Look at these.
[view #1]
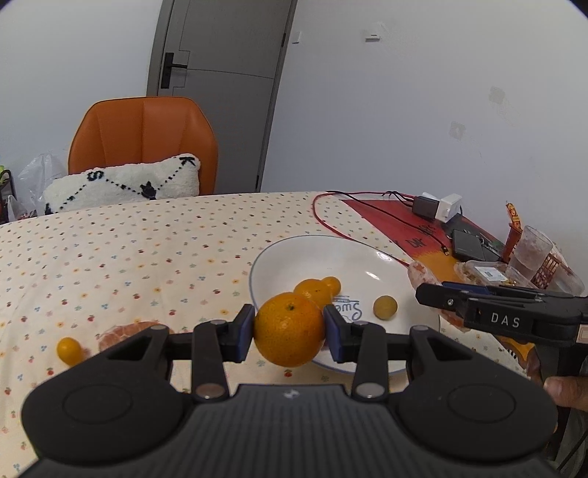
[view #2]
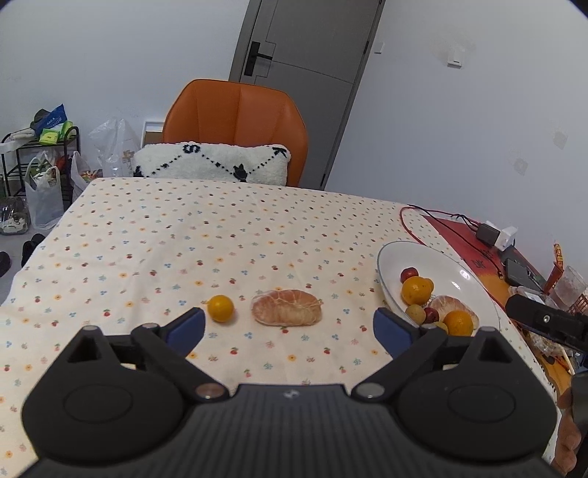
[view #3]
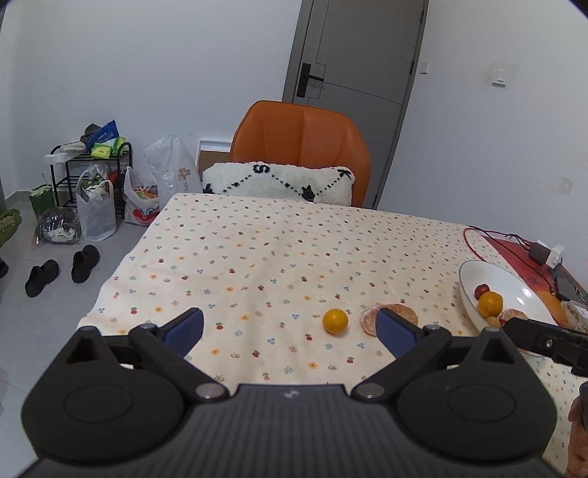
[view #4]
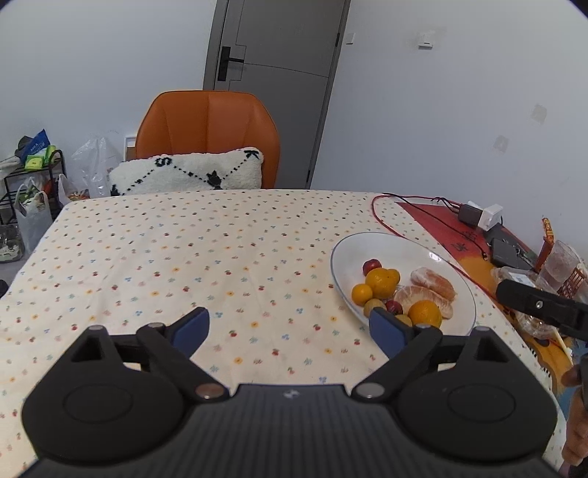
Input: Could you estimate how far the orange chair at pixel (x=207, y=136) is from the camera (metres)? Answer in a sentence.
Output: Its depth is about 0.838 m.
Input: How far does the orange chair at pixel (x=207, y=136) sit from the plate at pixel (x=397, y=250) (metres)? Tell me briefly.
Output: Straight line: 0.731 m.
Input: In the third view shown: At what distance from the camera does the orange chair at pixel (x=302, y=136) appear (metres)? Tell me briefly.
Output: 0.887 m, roughly.
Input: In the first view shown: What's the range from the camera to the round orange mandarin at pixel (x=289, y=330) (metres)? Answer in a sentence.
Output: It's roughly 0.127 m from the lens.
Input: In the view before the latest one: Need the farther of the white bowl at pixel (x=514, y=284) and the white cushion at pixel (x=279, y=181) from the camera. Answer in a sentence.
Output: The white cushion lies farther out.
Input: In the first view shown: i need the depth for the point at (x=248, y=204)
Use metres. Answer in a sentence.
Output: Its depth is about 0.484 m.
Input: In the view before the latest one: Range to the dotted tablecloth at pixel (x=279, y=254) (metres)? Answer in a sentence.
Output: That's 0.361 m.
